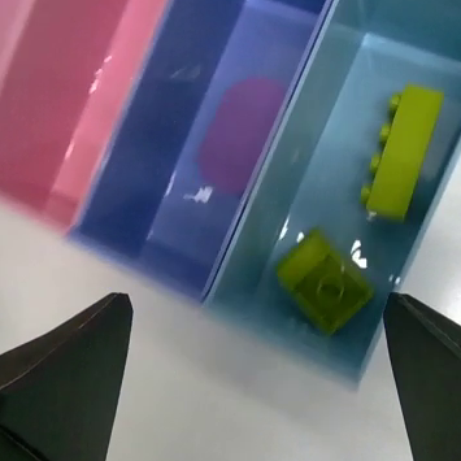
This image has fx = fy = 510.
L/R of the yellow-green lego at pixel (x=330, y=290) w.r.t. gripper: right
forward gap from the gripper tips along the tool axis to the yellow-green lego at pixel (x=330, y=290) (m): 0.067
